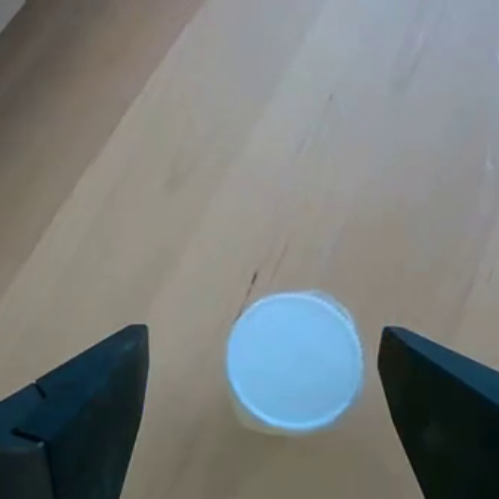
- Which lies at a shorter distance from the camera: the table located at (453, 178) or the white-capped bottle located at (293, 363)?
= white-capped bottle
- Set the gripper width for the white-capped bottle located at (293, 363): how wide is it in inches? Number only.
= 1.0
